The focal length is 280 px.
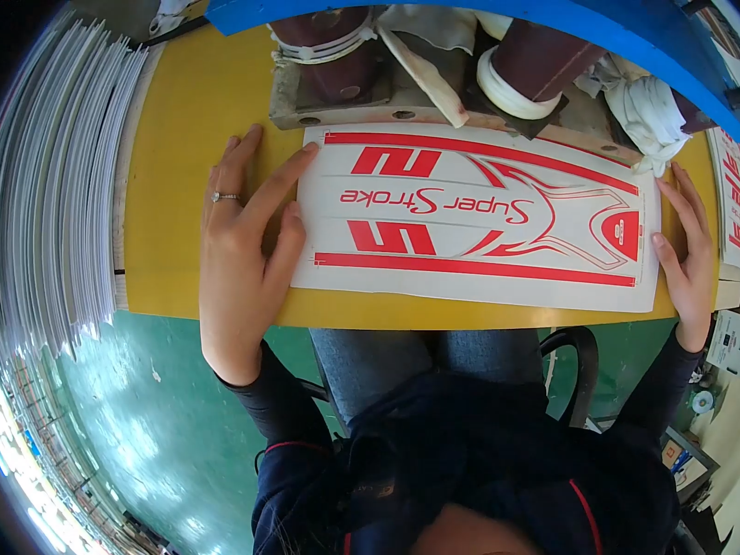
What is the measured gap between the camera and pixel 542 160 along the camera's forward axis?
0.170m

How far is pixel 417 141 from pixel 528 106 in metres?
0.082

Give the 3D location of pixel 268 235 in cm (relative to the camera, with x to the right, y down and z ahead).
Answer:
(-6.9, -2.8, 18.1)

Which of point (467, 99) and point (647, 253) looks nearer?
point (467, 99)

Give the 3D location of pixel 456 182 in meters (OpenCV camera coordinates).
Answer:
(0.058, -0.065, 0.179)

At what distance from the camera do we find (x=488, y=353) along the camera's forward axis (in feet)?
1.274

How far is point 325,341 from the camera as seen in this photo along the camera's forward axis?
43.9 centimetres

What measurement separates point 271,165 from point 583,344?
49.8 centimetres

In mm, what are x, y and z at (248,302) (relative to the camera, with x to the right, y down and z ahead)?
(-77, 15, 166)

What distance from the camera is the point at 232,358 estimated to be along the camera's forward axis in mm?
176

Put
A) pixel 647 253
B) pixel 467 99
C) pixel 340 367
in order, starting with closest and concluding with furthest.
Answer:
1. pixel 467 99
2. pixel 647 253
3. pixel 340 367

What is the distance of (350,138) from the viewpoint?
0.183m

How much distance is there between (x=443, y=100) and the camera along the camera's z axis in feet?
0.400

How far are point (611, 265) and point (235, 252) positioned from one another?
0.276 meters

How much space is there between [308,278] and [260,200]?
0.062 meters

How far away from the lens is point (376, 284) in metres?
0.189

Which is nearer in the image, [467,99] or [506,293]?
[467,99]

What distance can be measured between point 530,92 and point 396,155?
0.324 ft

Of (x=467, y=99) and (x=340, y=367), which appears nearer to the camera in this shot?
(x=467, y=99)

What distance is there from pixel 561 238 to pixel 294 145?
211 millimetres

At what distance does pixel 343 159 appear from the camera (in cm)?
18.4

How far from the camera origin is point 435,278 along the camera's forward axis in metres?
0.186

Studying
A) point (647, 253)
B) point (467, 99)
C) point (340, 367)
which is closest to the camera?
point (467, 99)
